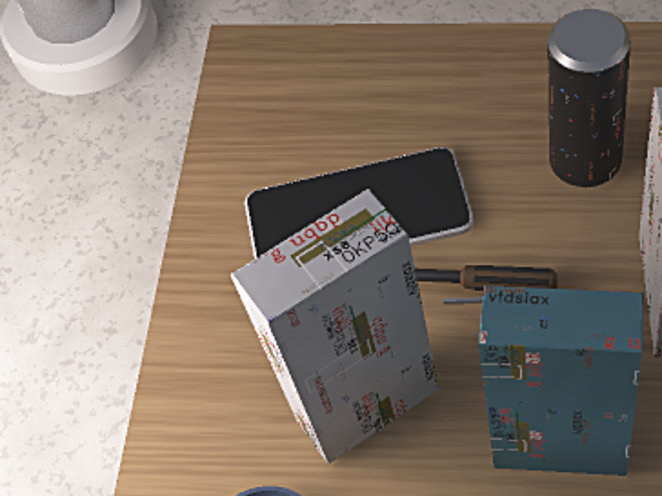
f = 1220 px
Estimate the camera's range to the surface at (621,62). Tell me briefly.
Answer: The surface at (621,62) sits about 30.2 inches away.
Let me know the depth of the surface at (639,257). Tell me briefly.
Answer: Maybe 32.9 inches.
which of the surface at (102,8) and the surface at (293,438) does the camera see from farther away
Tell me briefly.
Answer: It would be the surface at (102,8).
Which object, the surface at (237,215) or the surface at (561,66), has more distance to the camera? Tell me briefly.
Answer: The surface at (237,215) is more distant.
Estimate the camera's range to the surface at (80,68). Tell me briefly.
Answer: Around 38.2 inches.
